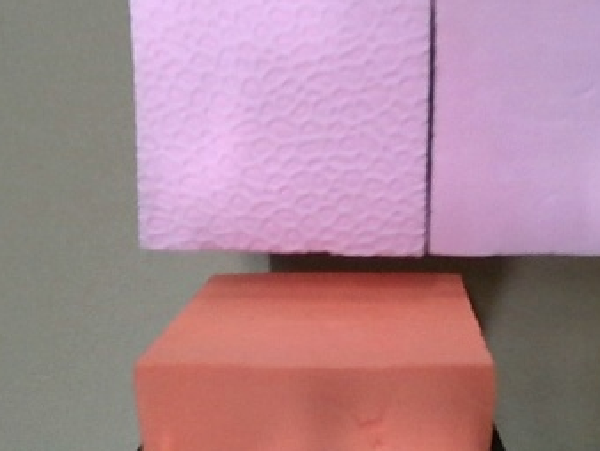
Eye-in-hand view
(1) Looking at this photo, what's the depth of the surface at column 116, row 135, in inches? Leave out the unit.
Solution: 8.3
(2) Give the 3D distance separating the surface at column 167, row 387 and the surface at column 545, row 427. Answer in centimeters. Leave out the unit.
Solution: 13.2
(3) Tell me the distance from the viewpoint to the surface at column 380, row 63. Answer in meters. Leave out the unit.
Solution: 0.132
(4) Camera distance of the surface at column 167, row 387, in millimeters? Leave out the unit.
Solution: 125
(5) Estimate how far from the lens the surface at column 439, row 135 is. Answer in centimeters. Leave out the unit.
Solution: 13.6
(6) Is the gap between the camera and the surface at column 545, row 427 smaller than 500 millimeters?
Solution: Yes
